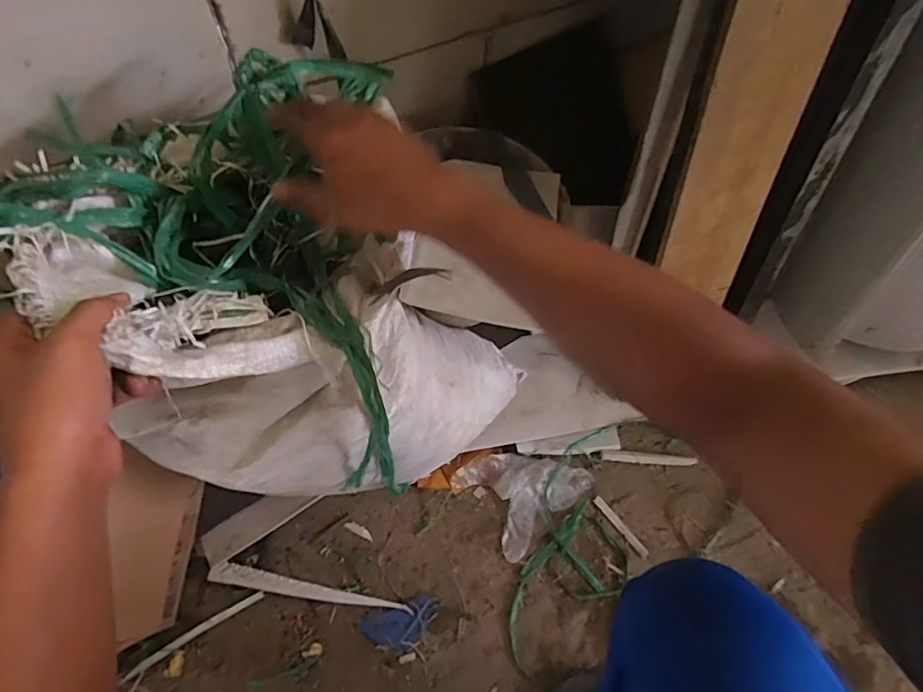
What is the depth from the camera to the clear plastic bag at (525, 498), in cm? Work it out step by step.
Edges: (589, 472), (506, 560)
Real span parallel to the image plane ~ 18.7 cm
Span in pixels = sqrt((589 - 506)**2 + (560 - 472)**2) = 121 px
Focal length ~ 540 px
Distance = focal length * real span / span in pixels = 540 * 18.7 / 121 = 83.5 cm
